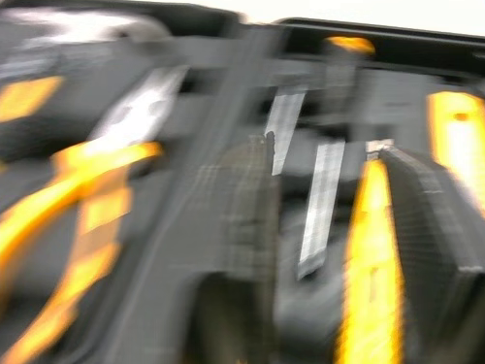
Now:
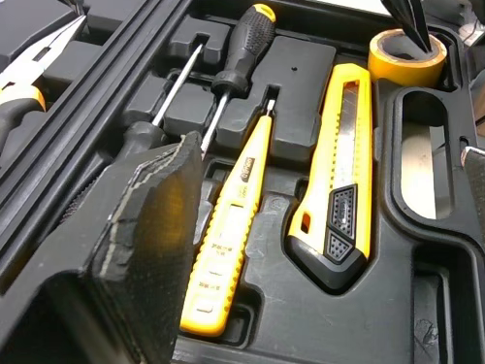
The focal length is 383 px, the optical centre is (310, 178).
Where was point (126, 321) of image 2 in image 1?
on the gripper
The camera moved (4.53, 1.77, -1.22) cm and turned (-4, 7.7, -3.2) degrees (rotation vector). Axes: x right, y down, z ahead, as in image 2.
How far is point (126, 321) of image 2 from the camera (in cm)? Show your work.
In image 1: it moves with the camera, so can't triangulate
Estimated depth ≈ 5.8 cm
